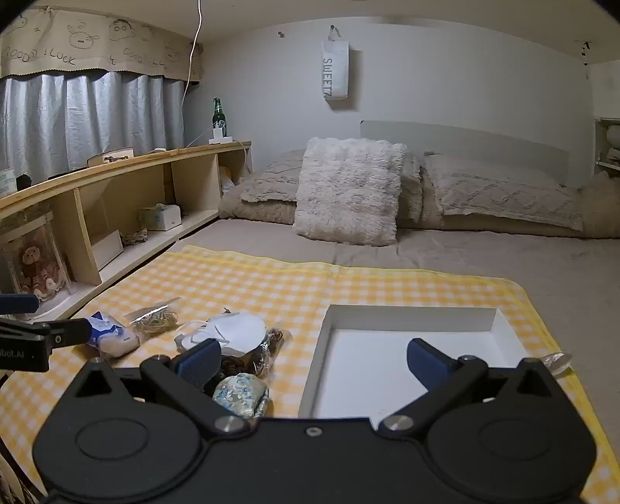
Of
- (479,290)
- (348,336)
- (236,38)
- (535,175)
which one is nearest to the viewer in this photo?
(348,336)

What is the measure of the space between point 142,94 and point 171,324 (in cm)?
106.6

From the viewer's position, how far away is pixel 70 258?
1.818ft

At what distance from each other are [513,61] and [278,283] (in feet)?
5.039

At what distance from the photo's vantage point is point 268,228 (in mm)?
1051

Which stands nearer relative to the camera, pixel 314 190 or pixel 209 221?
pixel 314 190

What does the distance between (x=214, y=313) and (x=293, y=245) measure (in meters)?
0.410

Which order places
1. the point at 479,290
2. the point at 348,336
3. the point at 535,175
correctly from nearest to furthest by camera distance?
the point at 348,336 → the point at 479,290 → the point at 535,175

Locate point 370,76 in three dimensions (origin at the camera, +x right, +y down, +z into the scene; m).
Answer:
(0.253, -0.910, 1.128)

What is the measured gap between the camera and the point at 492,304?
1.815ft

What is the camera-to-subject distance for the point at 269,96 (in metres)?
1.251

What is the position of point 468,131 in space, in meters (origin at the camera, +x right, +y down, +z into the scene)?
(0.735, -0.670, 1.140)

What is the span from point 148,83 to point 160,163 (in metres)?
0.585

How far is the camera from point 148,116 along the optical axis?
3.249 ft

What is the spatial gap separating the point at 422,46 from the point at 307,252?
114.8cm

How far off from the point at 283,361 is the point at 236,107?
4.461 ft

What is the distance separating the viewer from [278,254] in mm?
845

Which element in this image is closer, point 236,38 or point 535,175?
point 535,175

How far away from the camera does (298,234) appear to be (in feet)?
3.300

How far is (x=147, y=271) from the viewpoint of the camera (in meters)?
0.692

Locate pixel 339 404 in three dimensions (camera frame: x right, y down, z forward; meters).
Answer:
(0.030, 0.181, 0.357)

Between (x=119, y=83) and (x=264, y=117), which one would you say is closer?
(x=119, y=83)

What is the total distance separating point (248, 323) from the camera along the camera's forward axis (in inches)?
19.11
